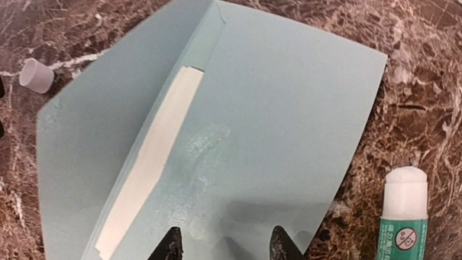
**Question:** Which side of the cream paper letter at 150,162, left or right in the camera view, faces away from the green-and-white glue stick at 404,231?
A: right B: left
**Answer:** B

**Question:** If the image were rotated 180 degrees in its own plane, which side of the green-and-white glue stick at 404,231 would the cream paper letter at 150,162 be on, right or left?
A: right B: left
**Answer:** A

